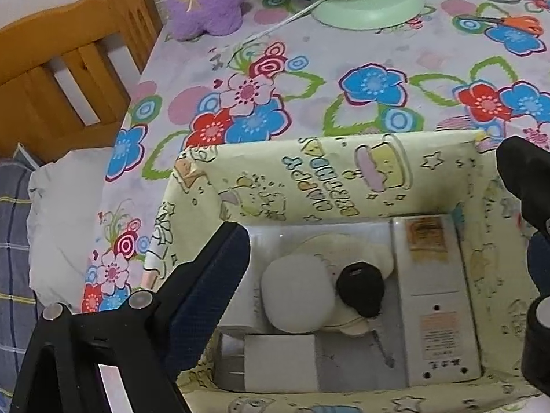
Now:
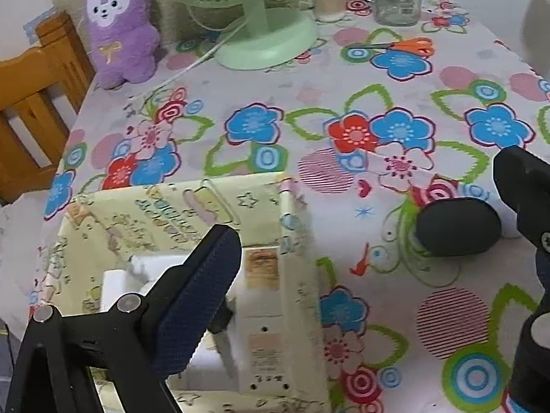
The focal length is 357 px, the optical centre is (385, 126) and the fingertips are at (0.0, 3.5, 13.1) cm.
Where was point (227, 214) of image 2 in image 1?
[402, 176]
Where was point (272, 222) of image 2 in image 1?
[446, 187]
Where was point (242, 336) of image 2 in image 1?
[412, 318]
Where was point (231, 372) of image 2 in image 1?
[389, 360]
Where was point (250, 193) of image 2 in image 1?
[440, 153]
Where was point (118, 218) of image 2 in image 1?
[246, 179]
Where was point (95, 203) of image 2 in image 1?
[216, 160]
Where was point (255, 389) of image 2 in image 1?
[429, 377]
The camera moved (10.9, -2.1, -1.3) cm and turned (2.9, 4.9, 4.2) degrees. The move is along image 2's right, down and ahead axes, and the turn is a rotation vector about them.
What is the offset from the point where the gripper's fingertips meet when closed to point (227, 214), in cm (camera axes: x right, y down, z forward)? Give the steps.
In image 1: (402, 176)
Lens distortion: too large to triangulate
Estimated depth ≈ 23.6 cm
Right of the camera ≈ -11.5 cm
Down from the camera ≈ 6.4 cm
From the fingertips = (right, down, depth) - fingertips = (-11.5, 6.4, 23.6) - (0.0, 3.5, 13.1) = (-11.5, 2.9, 10.5) cm
Would closing now pinch that exact spot? no
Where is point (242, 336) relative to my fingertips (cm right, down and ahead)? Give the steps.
In image 1: (412, 318)
Lens distortion: too large to triangulate
Estimated depth ≈ 20.5 cm
Right of the camera ≈ -10.1 cm
Down from the camera ≈ 14.8 cm
From the fingertips = (right, down, depth) - fingertips = (-10.1, 14.8, 20.5) - (0.0, 3.5, 13.1) = (-10.1, 11.3, 7.4) cm
Would closing now pinch that exact spot? no
